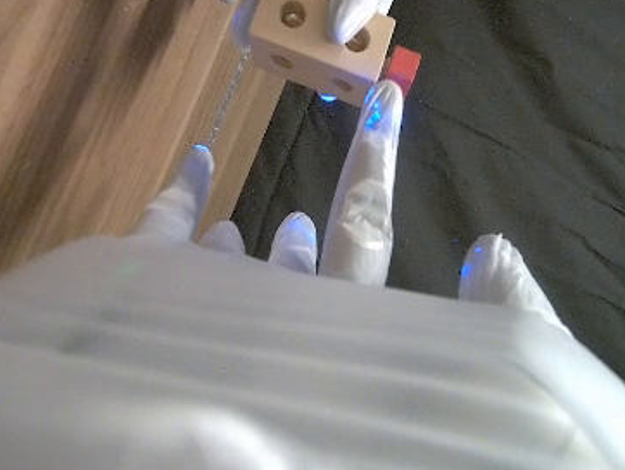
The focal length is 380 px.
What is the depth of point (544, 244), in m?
0.704
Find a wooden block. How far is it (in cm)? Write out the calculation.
Pixel: (334, 68)
Opposite edges: (253, 15), (382, 65)
Size in the image = sqrt((382 - 253)^2 + (65 - 15)^2) = 138 px
Actual size: about 6.1 cm
Depth = focal length * actual size / size in the image = 380 * 6.1 / 138 = 16.8 cm
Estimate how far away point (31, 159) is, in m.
0.183
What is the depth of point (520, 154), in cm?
71.3
